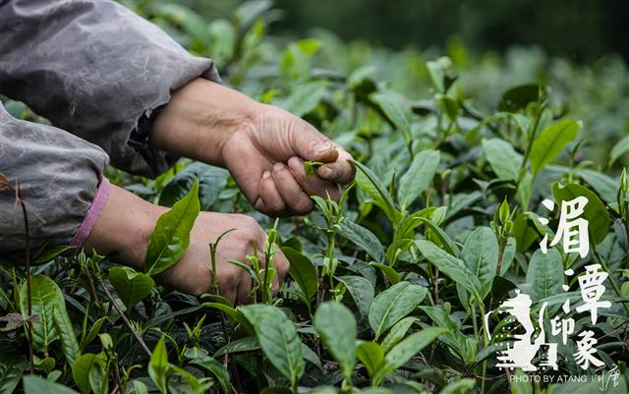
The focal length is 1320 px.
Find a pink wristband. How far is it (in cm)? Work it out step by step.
Position in the image: (91, 213)
Opposite edges: (75, 246), (108, 180)
Apparent size = √((108 - 75)² + (246 - 180)²) = 74 px
Physical size ≈ 6.3 cm
Distance = focal length × physical size / apparent size = 1320 × 6.3 / 74 = 112.4 cm
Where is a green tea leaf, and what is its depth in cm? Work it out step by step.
Position in the image: (172, 234)
Opposite edges: (150, 274), (198, 182)
Apparent size = √((198 - 150)² + (274 - 182)²) = 104 px
Physical size ≈ 8.8 cm
Distance = focal length × physical size / apparent size = 1320 × 8.8 / 104 = 111.7 cm
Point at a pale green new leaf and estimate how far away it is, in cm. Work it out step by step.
Position in the image: (375, 190)
Opposite edges: (353, 160), (397, 220)
Apparent size = √((397 - 353)² + (220 - 160)²) = 74 px
Physical size ≈ 6.7 cm
Distance = focal length × physical size / apparent size = 1320 × 6.7 / 74 = 119.5 cm
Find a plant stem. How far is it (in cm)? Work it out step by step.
Position in the image: (28, 277)
Opposite edges: (17, 183), (32, 371)
Apparent size = √((32 - 17)² + (371 - 183)²) = 189 px
Physical size ≈ 15.0 cm
Distance = focal length × physical size / apparent size = 1320 × 15.0 / 189 = 104.8 cm
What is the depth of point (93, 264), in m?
1.087
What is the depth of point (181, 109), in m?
1.382
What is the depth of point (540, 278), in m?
1.146
